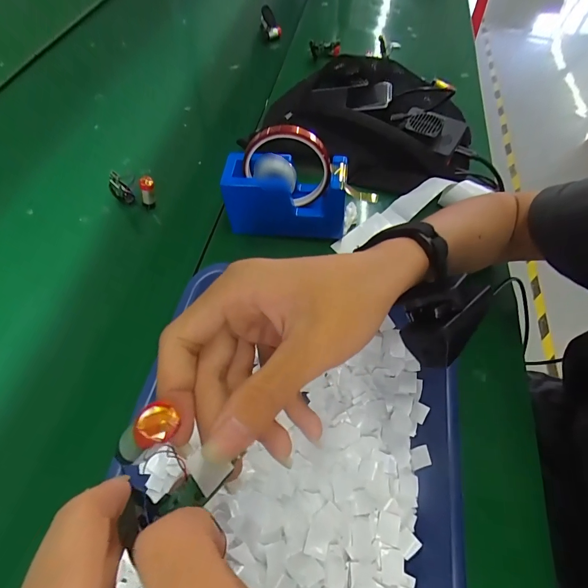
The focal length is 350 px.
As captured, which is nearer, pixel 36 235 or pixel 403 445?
pixel 403 445

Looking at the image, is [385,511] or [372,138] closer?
[385,511]

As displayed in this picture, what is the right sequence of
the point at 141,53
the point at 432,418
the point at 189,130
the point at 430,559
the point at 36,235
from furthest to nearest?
the point at 141,53 > the point at 189,130 > the point at 36,235 > the point at 432,418 > the point at 430,559

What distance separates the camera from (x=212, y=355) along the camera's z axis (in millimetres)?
169

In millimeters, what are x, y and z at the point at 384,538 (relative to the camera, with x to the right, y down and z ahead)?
(66, 177, 251)

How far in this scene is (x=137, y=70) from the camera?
645 mm

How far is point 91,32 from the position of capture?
59.5cm

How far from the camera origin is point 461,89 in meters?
0.65

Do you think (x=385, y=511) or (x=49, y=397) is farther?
(x=49, y=397)

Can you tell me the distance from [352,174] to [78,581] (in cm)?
44.7

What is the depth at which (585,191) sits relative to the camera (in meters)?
0.26

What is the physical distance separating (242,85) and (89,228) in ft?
1.39

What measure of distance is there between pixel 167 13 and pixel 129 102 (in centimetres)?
46.4

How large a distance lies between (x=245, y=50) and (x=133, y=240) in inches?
22.80

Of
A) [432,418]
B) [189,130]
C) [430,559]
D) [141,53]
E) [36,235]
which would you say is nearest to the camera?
[430,559]

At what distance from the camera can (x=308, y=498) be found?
0.26 meters

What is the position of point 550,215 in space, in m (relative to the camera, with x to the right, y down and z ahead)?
(0.202, -0.062, 0.273)

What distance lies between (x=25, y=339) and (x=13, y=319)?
27 mm

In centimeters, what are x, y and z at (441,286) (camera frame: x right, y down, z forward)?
(8.9, -0.4, 21.0)

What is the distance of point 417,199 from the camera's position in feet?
1.37

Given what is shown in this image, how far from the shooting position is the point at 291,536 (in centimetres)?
24.3

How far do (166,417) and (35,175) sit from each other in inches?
18.01

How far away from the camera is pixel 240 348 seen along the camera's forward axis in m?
0.19
